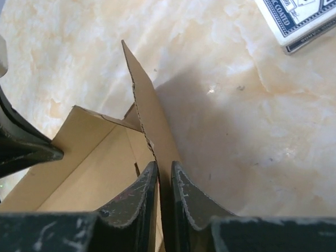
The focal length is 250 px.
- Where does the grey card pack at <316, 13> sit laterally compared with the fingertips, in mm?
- Right 105 mm
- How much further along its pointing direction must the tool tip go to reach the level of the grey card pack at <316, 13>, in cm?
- 9.1 cm
